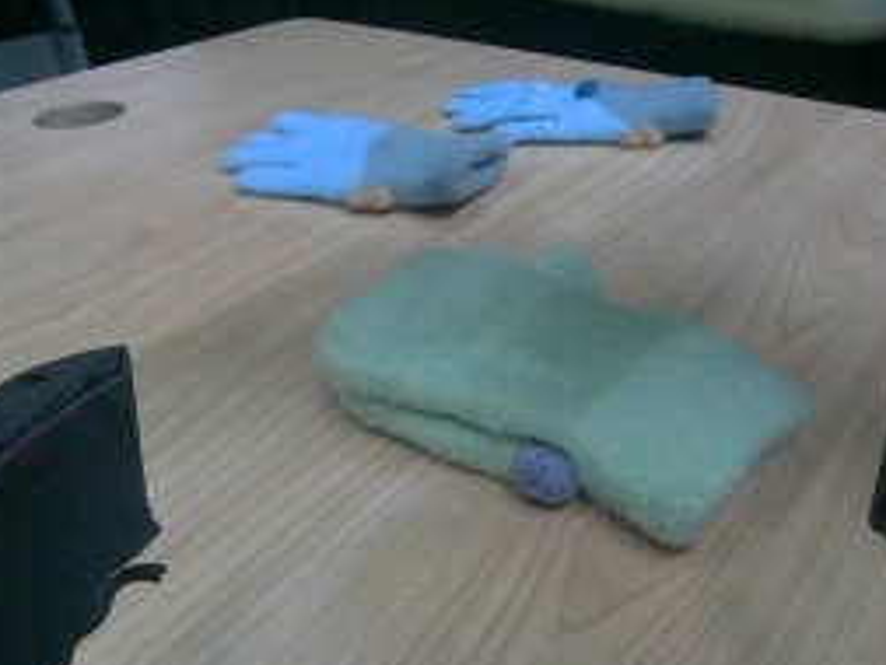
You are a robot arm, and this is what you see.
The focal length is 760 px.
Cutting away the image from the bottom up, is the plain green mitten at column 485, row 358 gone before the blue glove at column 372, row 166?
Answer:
Yes
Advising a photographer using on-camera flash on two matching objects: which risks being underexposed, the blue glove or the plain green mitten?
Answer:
The blue glove
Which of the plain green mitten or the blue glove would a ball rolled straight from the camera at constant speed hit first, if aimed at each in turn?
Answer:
The plain green mitten
